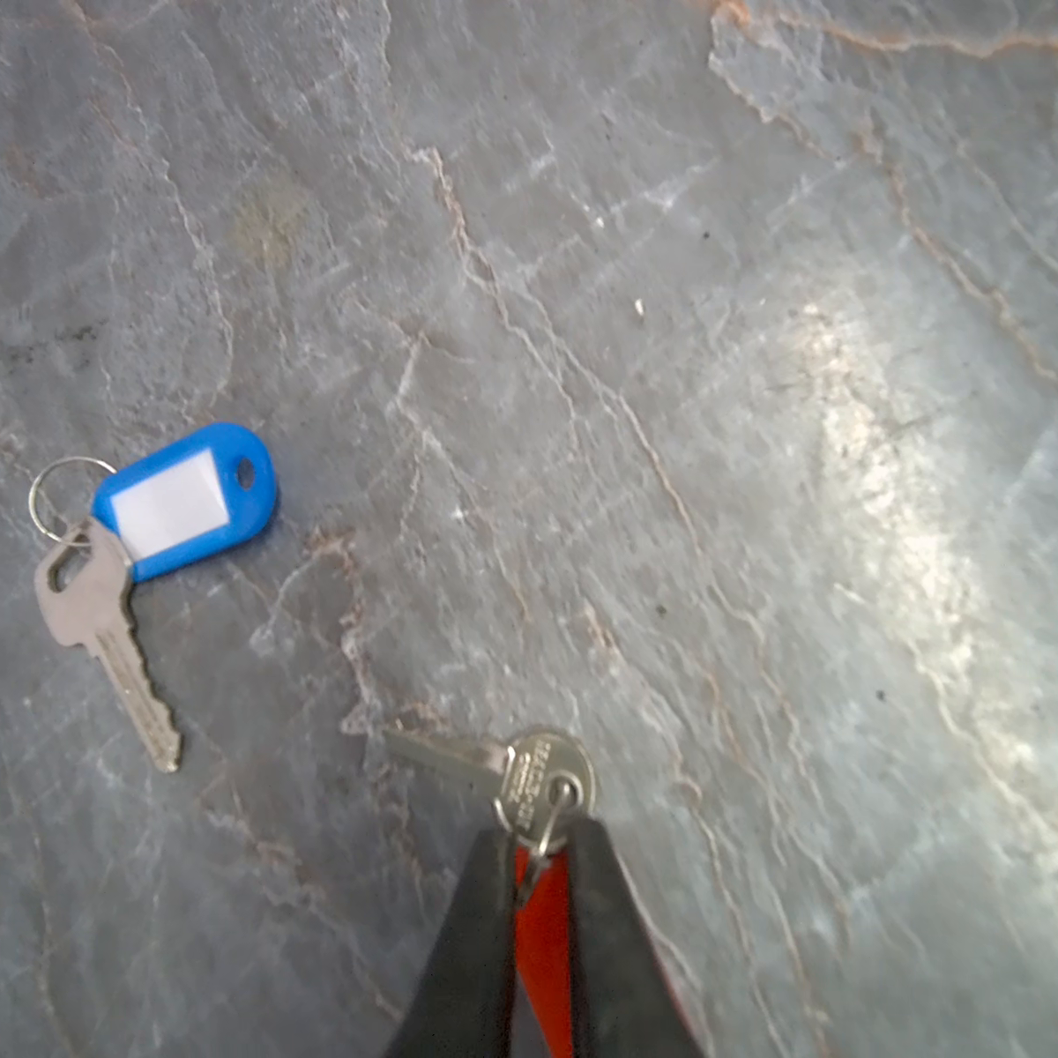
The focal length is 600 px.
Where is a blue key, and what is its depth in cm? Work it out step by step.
Location: (175, 504)
Endpoints: (163, 449), (216, 552)
Apparent size = √((216 − 163)² + (552 − 449)²) = 116 px
Actual size ≈ 2.3 cm
Depth = focal length × actual size ÷ apparent size = 600 × 2.3 ÷ 116 = 11.9 cm
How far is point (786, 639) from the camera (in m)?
0.100
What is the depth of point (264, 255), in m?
0.132
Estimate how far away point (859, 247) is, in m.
0.107
